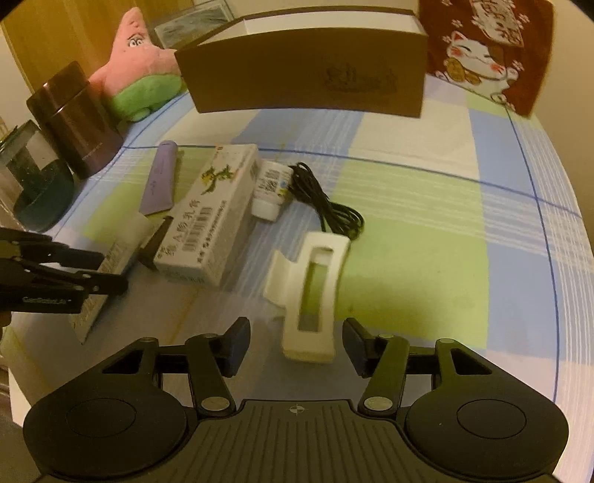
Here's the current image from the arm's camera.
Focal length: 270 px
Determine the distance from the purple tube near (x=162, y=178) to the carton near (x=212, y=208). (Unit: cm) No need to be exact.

approx. 16cm

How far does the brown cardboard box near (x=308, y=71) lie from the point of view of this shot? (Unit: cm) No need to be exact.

approx. 29cm

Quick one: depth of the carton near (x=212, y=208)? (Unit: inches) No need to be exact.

approx. 7in

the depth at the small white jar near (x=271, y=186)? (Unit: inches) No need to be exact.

approx. 9in

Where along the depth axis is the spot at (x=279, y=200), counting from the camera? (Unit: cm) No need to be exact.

approx. 23cm

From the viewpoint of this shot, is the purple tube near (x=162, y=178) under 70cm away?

yes

